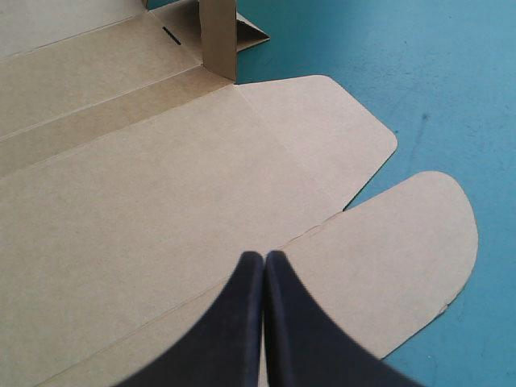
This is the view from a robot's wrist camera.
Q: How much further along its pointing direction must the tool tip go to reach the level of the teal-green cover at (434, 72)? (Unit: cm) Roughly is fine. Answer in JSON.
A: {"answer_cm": 36}
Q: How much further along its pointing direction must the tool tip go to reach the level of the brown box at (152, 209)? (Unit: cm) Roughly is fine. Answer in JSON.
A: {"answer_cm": 20}
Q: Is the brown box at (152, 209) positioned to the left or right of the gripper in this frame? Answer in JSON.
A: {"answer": "left"}
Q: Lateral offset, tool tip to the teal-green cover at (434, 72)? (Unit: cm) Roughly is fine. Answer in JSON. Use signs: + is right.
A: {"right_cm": 20}
